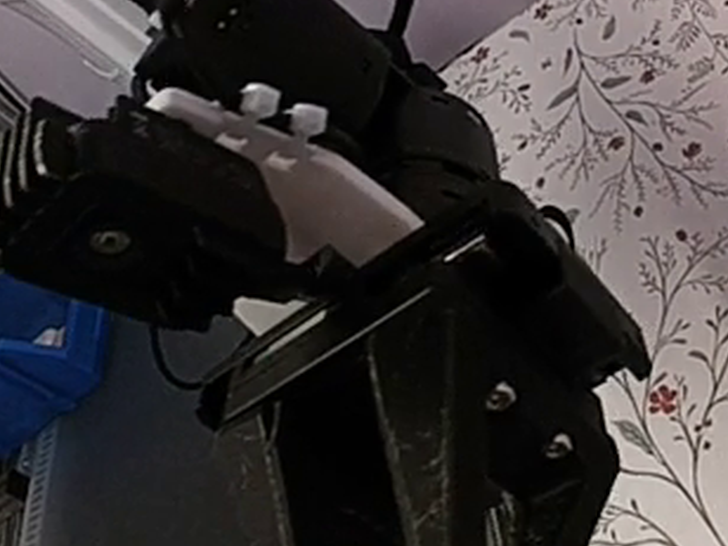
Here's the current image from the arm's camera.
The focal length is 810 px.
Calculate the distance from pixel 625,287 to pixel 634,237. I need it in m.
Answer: 0.032
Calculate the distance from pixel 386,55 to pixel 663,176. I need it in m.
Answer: 0.270
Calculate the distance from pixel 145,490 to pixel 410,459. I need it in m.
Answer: 0.534
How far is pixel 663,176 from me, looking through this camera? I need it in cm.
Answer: 44.5
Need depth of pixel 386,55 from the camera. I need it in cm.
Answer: 23.2
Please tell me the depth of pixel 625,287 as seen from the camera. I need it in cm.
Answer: 42.3
